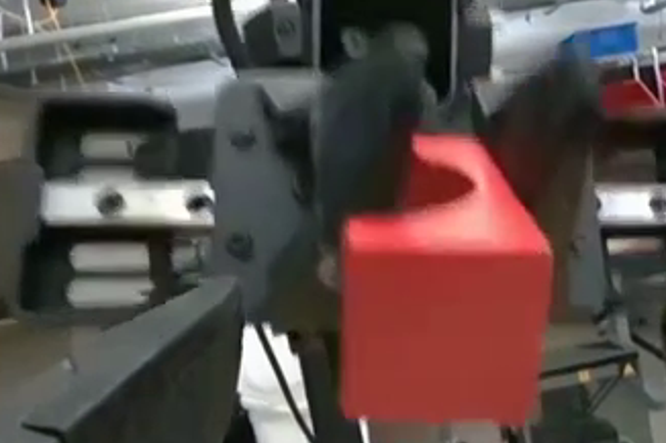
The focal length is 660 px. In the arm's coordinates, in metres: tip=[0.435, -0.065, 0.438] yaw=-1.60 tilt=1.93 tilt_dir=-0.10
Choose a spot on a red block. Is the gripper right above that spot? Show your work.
Red block: pixel (442, 280)
Spot straight below the gripper: (462, 295)
Gap right in the picture ~ -0.003 m
Gap up in the picture ~ -0.013 m (measured parallel to the ground, though from here the point appears above the landing spot)
Picture right, in the arm's axes = (cos(yaw), sin(yaw)) = (cos(-1.60), sin(-1.60)) = (-0.029, -1.000)
Picture up, in the arm's axes = (-sin(yaw), cos(yaw)) = (1.000, -0.029)
Move = gap right * picture right + gap up * picture up = -0.003 * (-0.029, -1.000) + (-0.013) * (1.000, -0.029) = (-0.013, 0.003) m
New position = tip + move = (0.435, -0.065) + (-0.013, 0.003) = (0.422, -0.062) m
Length of the move = sqrt((-0.013)**2 + 0.003**2) = 0.013 m
Lined up (within 0.02 m)? 0.013 < 0.02, so yes
